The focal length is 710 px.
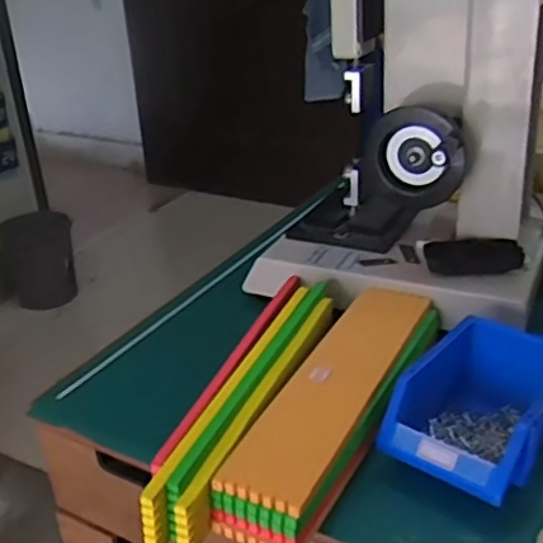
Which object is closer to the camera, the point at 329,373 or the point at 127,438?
the point at 329,373

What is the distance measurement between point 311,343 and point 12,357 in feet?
6.051

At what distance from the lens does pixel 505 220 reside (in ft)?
2.806

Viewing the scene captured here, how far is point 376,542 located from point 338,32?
23.30 inches

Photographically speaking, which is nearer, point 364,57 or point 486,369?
point 486,369

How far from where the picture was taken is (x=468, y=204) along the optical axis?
34.63 inches

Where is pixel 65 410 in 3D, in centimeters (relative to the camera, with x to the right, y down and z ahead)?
(-22.9, 15.4, 79.7)

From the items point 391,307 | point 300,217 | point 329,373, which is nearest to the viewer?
point 329,373

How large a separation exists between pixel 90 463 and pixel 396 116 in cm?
52.8

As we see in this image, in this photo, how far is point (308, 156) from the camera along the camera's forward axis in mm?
2766

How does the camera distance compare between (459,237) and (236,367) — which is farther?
(459,237)

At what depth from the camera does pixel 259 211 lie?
298.8 centimetres

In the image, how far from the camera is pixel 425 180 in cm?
84.6

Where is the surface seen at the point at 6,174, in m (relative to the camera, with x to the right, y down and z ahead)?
(-0.924, -0.340, 2.499)

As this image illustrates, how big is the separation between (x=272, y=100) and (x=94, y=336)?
1.130 meters

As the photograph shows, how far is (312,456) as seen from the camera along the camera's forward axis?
0.609 meters

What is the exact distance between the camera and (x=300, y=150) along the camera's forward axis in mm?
2780

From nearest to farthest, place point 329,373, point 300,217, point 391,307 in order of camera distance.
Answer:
point 329,373, point 391,307, point 300,217

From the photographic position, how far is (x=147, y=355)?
86.5cm

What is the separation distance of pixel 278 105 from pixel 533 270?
203.9 cm

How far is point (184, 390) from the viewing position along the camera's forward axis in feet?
2.904

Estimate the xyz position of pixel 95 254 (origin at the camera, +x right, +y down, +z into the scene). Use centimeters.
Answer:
(-67.7, -6.7, 275.5)

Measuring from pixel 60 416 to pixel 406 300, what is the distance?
0.414 m
